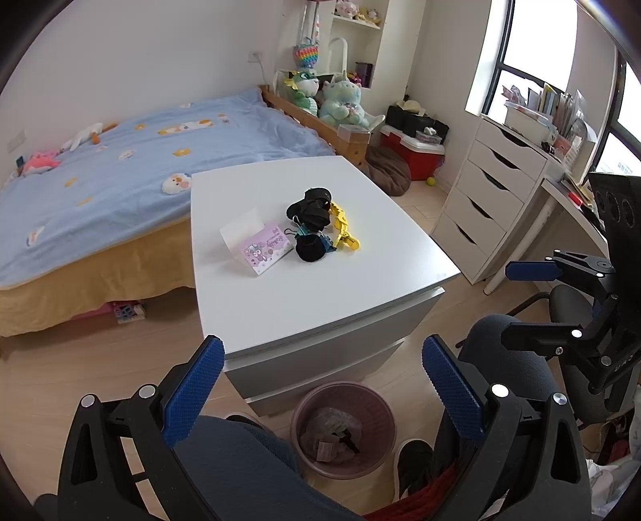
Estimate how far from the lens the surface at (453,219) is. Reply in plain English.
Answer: From the lens, the surface at (453,219) is about 102.4 cm away.
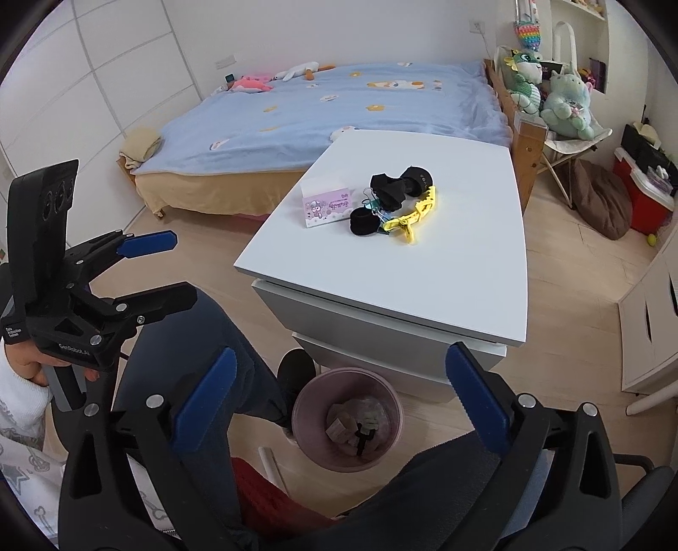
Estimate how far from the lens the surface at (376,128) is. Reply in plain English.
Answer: From the lens, the surface at (376,128) is about 58.6 cm away.
